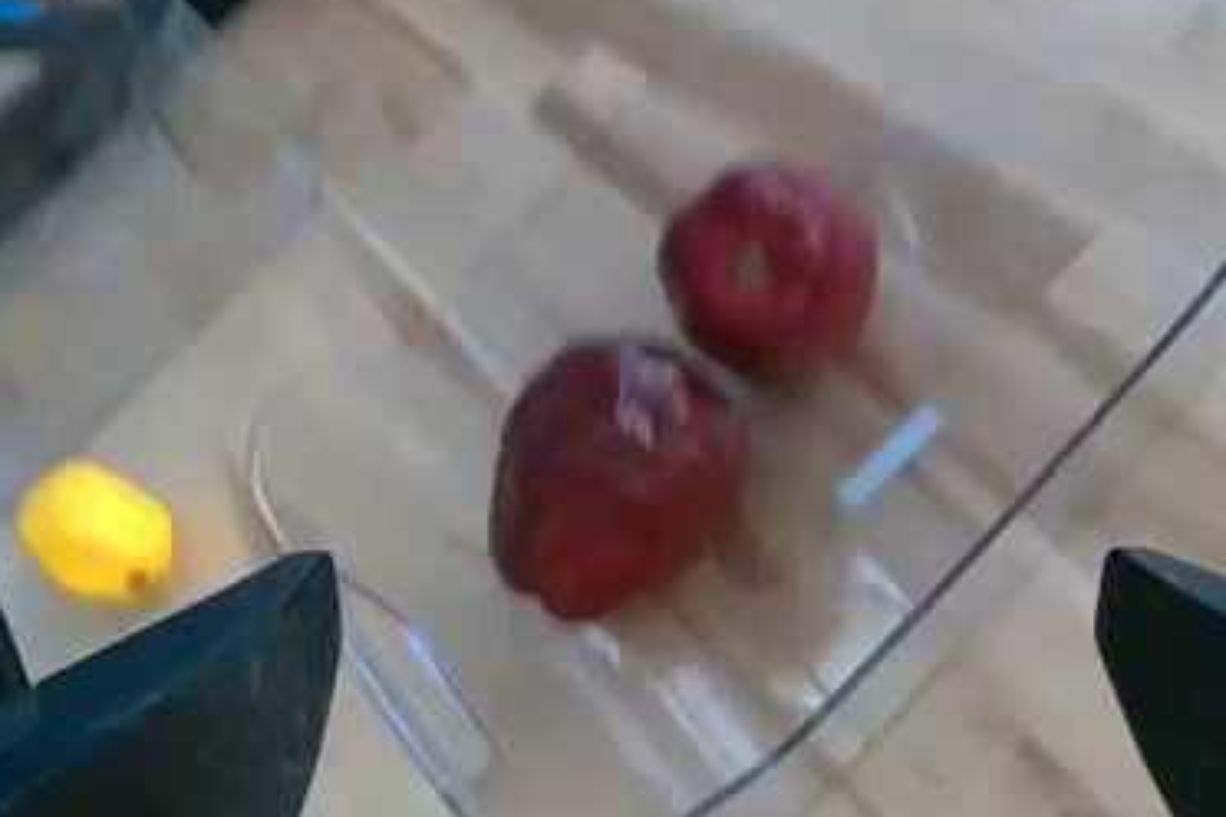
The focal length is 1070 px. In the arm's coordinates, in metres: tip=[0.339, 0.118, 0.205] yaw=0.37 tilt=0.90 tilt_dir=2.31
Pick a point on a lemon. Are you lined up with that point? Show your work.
Lemon: pixel (97, 525)
Going straight down, the gripper lands at: (1015, 811)
Error right in the picture ≈ -0.317 m
Error up in the picture ≈ 0.112 m
Picture right, in the arm's axes = (cos(yaw), sin(yaw)) = (cos(0.37), sin(0.37)) = (0.932, 0.362)
Picture up, in the arm's axes = (-sin(yaw), cos(yaw)) = (-0.362, 0.932)
Move = error right × picture right + error up × picture up = -0.317 × (0.932, 0.362) + 0.112 × (-0.362, 0.932) = (-0.336, -0.010) m
New position = tip + move = (0.339, 0.118) + (-0.336, -0.010) = (0.003, 0.108) m
Length of the move = √((-0.336)² + (-0.010)²) = 0.336 m
Lined up (within 0.02 m)? 0.336 ≥ 0.02, so no
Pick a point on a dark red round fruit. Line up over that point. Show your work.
Dark red round fruit: pixel (624, 429)
Going straight down, the gripper lands at: (1015, 811)
Error right in the picture ≈ -0.081 m
Error up in the picture ≈ 0.098 m
Picture right, in the arm's axes = (cos(yaw), sin(yaw)) = (cos(0.37), sin(0.37)) = (0.932, 0.362)
Picture up, in the arm's axes = (-sin(yaw), cos(yaw)) = (-0.362, 0.932)
Move = error right × picture right + error up × picture up = -0.081 × (0.932, 0.362) + 0.098 × (-0.362, 0.932) = (-0.111, 0.062) m
New position = tip + move = (0.339, 0.118) + (-0.111, 0.062) = (0.228, 0.180) m
Length of the move = √((-0.111)² + 0.062²) = 0.127 m
Lined up before moving (within 0.02 m)? 0.127 ≥ 0.02, so no
